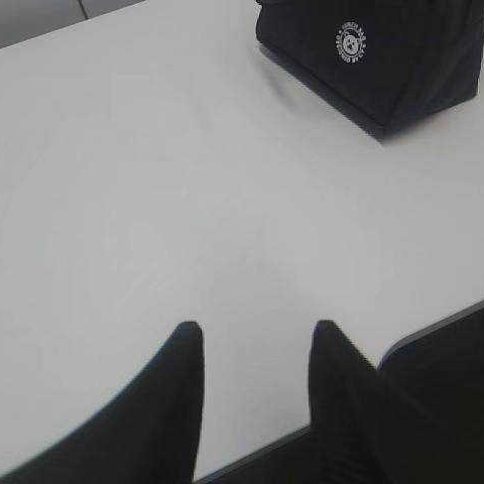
Tool tip moves 7.8 in along its heading. Still short of the fabric at pixel 401,59 afterwards? Answer: yes
Is the gap between the fingertips and the small round white logo smaller than 20 in? Answer: yes
Does aligning the hand with the fabric at pixel 401,59 involve moving right? Answer: yes
